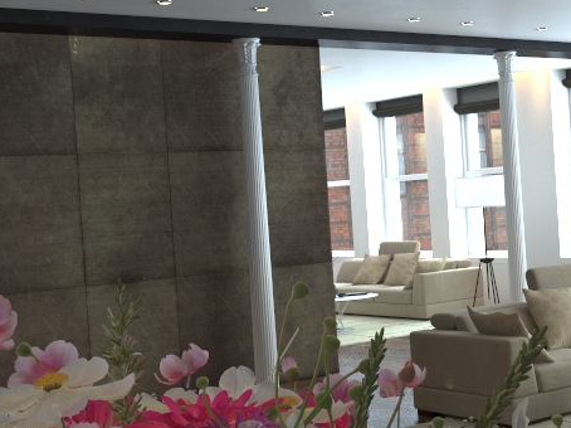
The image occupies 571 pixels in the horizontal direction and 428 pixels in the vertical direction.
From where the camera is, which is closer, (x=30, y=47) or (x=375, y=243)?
(x=30, y=47)

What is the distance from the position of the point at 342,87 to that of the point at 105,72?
6013 mm

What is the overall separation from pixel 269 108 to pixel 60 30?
1975mm

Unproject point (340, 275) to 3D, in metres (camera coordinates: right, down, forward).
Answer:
(0.78, 0.86, 15.79)

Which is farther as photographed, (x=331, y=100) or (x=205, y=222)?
(x=331, y=100)

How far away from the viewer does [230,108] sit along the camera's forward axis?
9.41m

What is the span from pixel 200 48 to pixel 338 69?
11.4ft

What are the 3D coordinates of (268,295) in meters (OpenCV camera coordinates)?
(-0.13, 0.66, 9.19)

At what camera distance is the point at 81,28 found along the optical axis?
8334 mm

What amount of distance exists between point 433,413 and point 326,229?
105 inches

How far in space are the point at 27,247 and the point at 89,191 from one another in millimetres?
637

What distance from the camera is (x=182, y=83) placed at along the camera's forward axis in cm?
918

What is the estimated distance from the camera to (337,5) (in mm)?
8416

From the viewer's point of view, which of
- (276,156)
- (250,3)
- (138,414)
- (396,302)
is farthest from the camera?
(396,302)

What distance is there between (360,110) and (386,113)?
422 millimetres

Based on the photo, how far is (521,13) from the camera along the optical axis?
9.12 meters

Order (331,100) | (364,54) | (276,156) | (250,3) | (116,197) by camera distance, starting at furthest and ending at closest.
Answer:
(331,100) > (364,54) > (276,156) > (116,197) > (250,3)

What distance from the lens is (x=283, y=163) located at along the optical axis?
968 centimetres

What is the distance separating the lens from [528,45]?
35.3 ft

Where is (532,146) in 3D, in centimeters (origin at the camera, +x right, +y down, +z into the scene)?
(309, -85, 1375)

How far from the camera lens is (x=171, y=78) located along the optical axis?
9125mm

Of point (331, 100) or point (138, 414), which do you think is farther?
point (331, 100)

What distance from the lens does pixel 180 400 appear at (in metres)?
0.51
